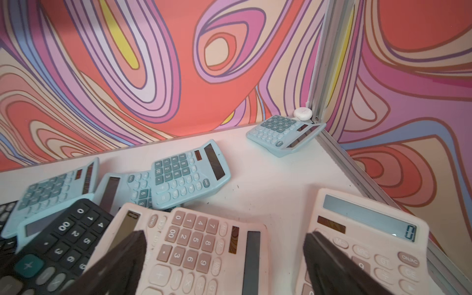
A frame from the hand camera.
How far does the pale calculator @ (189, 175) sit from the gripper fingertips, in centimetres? 23.8 centimetres
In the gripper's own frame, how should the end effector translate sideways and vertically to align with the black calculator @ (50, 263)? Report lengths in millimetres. 216 millimetres to the left, 118 millimetres down
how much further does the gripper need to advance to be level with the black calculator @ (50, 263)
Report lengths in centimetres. 5.5 centimetres
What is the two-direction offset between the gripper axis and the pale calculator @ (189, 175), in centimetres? 7.7 centimetres to the left, 10.1 centimetres down
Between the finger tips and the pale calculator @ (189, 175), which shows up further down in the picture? the finger tips
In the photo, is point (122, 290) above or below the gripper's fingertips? below
